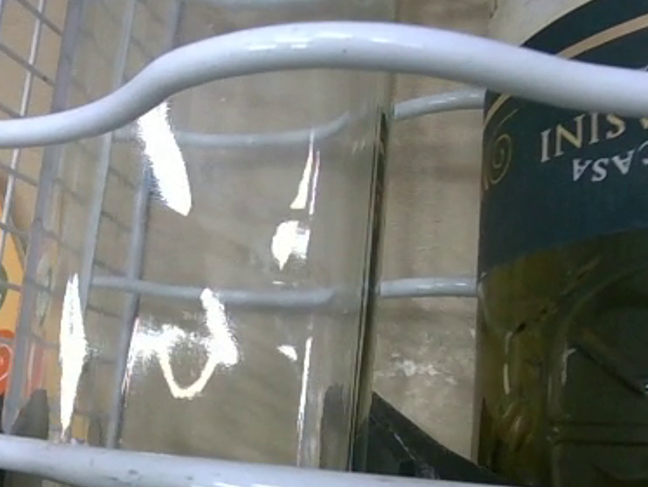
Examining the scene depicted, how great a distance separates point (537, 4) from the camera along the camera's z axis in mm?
116

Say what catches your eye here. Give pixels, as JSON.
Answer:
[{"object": "glass bottle", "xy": [211, 418]}]

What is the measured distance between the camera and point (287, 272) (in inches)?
4.54

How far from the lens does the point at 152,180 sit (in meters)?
0.11

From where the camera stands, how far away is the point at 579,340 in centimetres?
10.1

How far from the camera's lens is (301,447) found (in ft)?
0.36

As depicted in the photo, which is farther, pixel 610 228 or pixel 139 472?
pixel 610 228

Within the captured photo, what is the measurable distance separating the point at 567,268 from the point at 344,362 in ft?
0.11

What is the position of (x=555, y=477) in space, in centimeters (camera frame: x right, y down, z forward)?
(2.9, 3.0, 10.0)

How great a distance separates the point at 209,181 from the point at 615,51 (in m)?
0.06

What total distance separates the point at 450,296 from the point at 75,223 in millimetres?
93

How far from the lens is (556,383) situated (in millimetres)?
102

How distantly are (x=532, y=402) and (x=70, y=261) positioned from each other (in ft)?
0.23

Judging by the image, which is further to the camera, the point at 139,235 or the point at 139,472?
the point at 139,235

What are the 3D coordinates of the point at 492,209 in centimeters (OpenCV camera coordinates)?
(2.4, -0.5, 11.9)

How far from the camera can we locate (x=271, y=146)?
11.6cm

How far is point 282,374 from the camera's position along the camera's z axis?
0.11 metres
